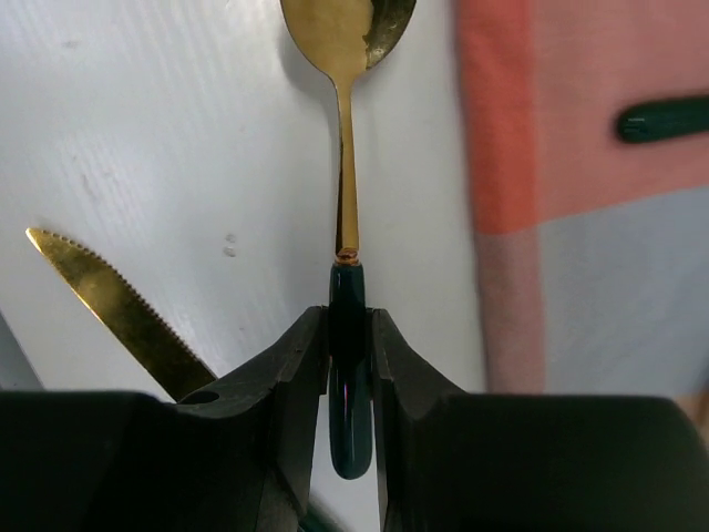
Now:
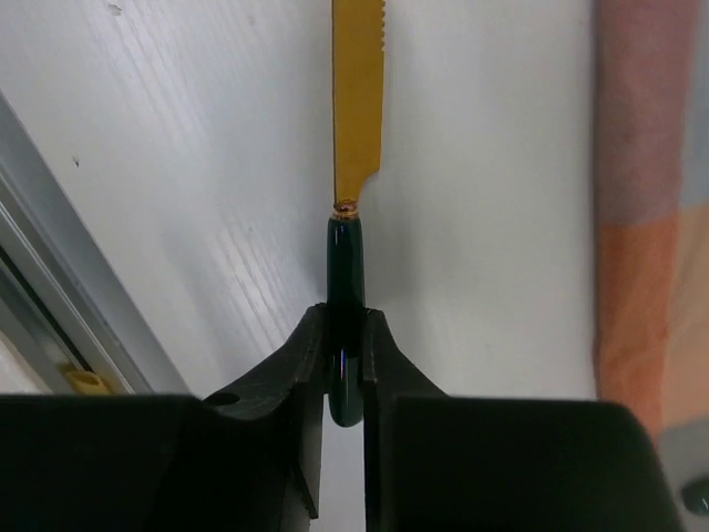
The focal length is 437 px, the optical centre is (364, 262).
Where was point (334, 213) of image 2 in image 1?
moved
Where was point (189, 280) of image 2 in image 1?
hidden
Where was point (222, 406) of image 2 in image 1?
on the gripper
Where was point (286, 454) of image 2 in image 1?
on the gripper
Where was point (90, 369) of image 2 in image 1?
out of view
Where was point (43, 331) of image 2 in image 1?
out of view
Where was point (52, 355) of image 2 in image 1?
out of view
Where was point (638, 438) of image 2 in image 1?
on the gripper
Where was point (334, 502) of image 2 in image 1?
out of view
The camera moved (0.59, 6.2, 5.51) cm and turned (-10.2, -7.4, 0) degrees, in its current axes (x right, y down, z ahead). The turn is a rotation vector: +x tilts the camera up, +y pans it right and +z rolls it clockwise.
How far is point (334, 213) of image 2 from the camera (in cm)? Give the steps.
Match in image 1: it moved, so can't triangulate
Depth: about 13.0 cm
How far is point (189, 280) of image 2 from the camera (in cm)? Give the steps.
Match in image 1: hidden, so can't triangulate
Depth: about 15.2 cm
